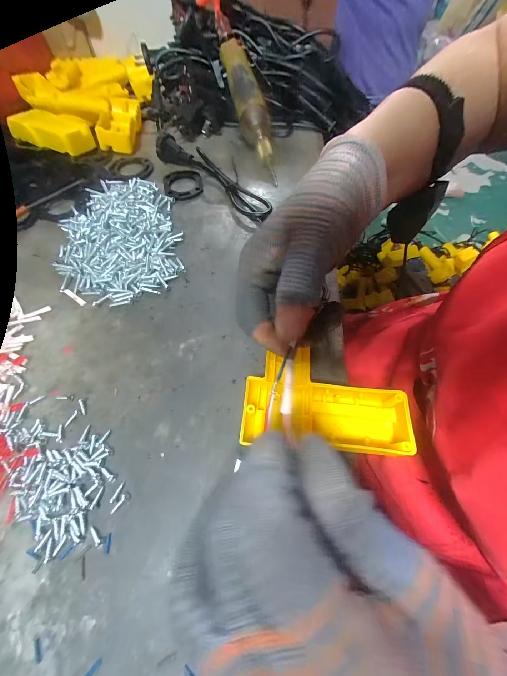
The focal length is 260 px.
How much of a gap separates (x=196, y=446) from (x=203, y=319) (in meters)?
0.112

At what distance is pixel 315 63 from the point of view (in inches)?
15.81

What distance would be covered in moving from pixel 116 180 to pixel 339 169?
0.318m

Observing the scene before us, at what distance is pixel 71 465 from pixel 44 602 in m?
0.074

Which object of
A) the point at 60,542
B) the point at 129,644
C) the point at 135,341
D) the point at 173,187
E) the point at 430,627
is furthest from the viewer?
the point at 173,187

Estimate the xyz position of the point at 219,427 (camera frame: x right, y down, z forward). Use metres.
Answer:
(-0.027, 0.070, 0.208)

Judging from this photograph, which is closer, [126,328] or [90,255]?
[126,328]

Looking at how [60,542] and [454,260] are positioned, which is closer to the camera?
[60,542]

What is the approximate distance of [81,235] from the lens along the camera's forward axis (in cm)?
29.0

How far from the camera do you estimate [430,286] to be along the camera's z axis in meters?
0.926

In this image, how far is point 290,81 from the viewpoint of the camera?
398 mm

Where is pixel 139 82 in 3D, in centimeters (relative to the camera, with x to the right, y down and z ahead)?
(-19.3, -43.2, 44.7)

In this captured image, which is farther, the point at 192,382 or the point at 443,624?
the point at 192,382

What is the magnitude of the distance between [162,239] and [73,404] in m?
0.186

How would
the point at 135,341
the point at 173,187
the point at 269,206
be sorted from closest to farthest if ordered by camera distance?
the point at 135,341 < the point at 269,206 < the point at 173,187

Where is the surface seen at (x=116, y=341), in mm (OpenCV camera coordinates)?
(-125, 3, 240)

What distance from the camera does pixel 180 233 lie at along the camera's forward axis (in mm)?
301

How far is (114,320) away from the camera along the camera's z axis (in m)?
0.251

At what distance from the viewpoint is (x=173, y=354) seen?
235mm

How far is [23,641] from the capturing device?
5.98 inches

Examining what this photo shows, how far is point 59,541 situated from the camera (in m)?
0.171

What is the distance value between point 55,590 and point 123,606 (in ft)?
0.143

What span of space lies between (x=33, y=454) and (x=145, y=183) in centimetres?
31.9
